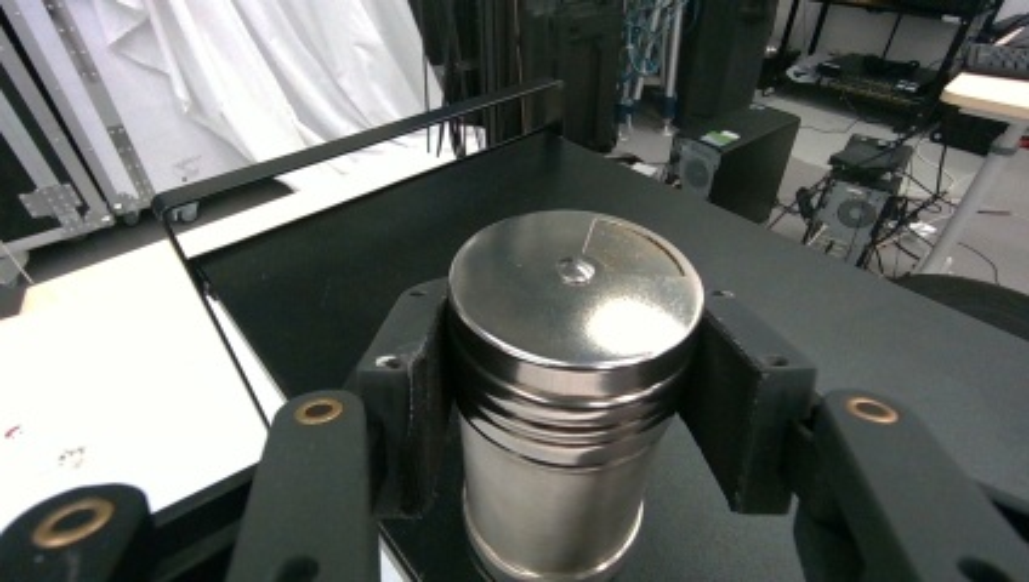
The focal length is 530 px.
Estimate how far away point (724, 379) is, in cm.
7.7
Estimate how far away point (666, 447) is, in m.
0.151
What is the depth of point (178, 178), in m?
1.622
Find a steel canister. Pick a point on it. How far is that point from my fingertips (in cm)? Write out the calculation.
Where the fingertips would meet: pixel (555, 320), depth ~ 11.2 cm
Steel canister: pixel (576, 292), depth ~ 7.7 cm
Ahead = object depth - fingertip depth = 7.7 - 11.2 = -3.5 cm
Right of the fingertips ~ 0.0 cm
Down from the fingertips ~ -0.6 cm
Distance = sqrt(ahead**2 + right**2 + down**2) = sqrt((-3.5)**2 + 0.0**2 + (-0.6)**2) = 3.6 cm
